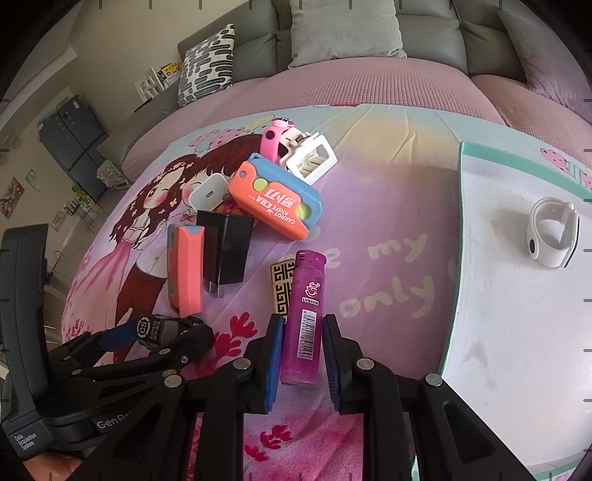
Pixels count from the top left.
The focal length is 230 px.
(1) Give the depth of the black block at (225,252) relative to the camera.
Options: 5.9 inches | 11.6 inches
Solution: 5.9 inches
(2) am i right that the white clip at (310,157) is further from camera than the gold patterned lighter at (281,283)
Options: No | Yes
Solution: Yes
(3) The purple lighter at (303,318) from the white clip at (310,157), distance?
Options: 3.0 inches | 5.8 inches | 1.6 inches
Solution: 5.8 inches
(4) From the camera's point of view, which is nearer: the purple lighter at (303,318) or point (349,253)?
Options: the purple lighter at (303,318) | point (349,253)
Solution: the purple lighter at (303,318)
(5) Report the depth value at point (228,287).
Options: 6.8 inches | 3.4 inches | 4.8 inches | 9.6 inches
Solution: 6.8 inches
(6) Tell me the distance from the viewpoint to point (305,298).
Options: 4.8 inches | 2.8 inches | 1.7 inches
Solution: 4.8 inches
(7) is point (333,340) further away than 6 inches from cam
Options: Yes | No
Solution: No
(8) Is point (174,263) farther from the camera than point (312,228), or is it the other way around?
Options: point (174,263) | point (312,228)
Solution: point (312,228)
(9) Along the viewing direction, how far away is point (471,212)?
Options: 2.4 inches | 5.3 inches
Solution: 5.3 inches
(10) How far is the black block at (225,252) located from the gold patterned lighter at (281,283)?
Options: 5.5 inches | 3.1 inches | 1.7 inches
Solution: 1.7 inches
